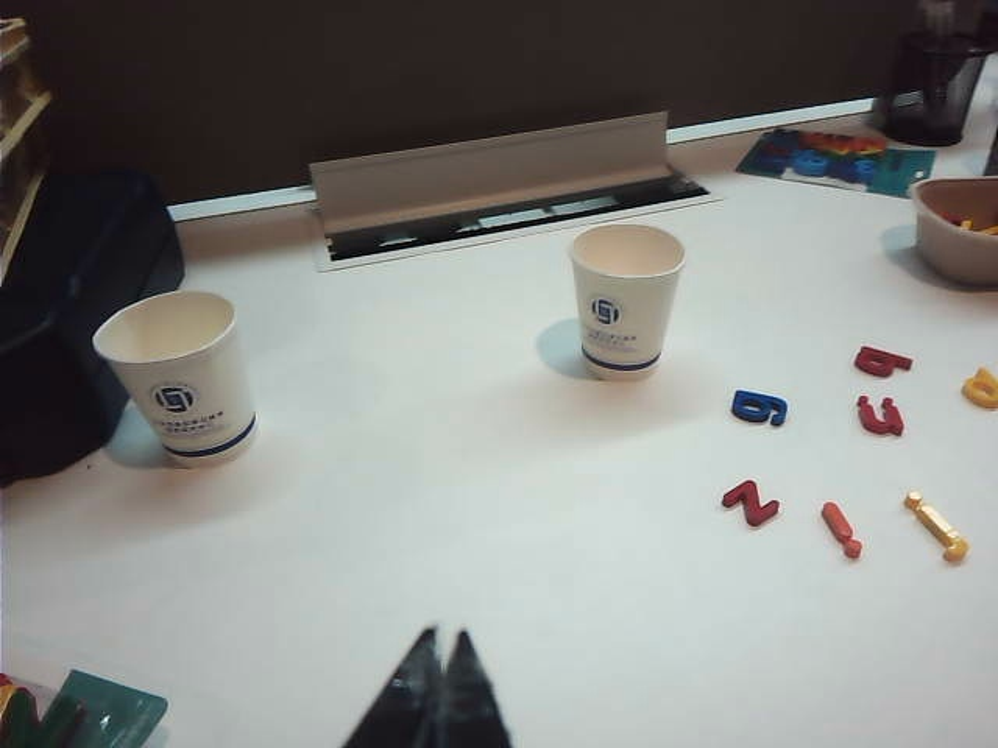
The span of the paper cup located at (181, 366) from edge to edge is 63 mm.
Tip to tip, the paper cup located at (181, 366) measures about 101 mm.
